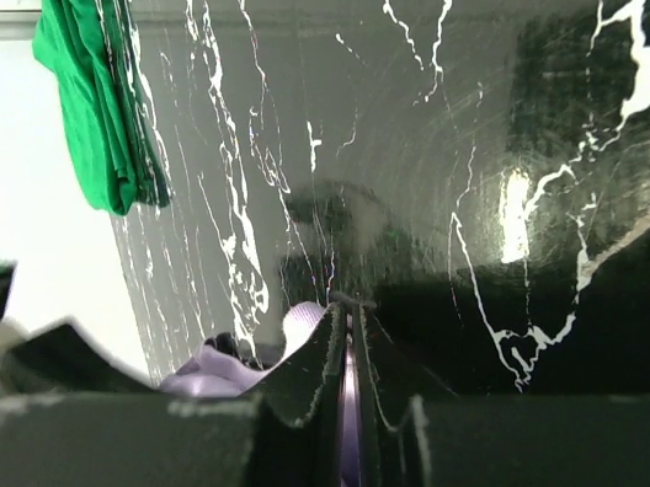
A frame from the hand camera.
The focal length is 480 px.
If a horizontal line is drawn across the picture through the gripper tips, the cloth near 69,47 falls above it.
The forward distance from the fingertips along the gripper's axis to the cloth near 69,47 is 30.5 centimetres.
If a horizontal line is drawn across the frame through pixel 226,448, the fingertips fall above it.
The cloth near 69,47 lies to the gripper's left.
